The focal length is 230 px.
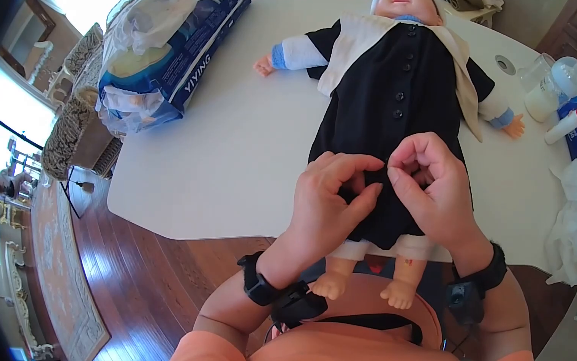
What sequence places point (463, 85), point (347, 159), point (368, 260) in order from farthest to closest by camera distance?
point (368, 260)
point (463, 85)
point (347, 159)

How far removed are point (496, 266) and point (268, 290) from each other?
23.5 cm

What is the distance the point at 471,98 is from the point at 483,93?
26mm

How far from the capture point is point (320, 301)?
0.751 ft

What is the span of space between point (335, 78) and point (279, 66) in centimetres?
9.8

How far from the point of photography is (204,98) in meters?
0.38

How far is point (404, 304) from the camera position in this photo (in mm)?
203

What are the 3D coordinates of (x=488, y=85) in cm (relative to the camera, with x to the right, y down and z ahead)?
(29.3, -15.0, 23.3)

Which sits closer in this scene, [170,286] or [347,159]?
[347,159]

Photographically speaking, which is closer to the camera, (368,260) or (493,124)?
(493,124)

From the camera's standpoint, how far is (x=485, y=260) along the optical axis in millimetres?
151

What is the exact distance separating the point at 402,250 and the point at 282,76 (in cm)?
32.2

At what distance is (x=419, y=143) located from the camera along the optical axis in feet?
0.56

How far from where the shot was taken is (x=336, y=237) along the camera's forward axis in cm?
20.0

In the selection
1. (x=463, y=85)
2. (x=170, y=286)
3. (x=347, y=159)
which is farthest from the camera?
(x=170, y=286)

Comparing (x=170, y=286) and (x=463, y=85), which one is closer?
(x=463, y=85)

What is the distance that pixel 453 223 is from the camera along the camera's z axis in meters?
0.15

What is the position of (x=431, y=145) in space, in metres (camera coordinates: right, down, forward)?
(0.114, -0.030, 0.161)

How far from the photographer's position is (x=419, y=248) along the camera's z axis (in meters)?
0.22

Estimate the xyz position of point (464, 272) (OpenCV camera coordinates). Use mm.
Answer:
(170, 93, 170)

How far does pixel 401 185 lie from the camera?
18.3 centimetres

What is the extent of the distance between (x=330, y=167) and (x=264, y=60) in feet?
0.85

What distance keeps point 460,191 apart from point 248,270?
220 mm
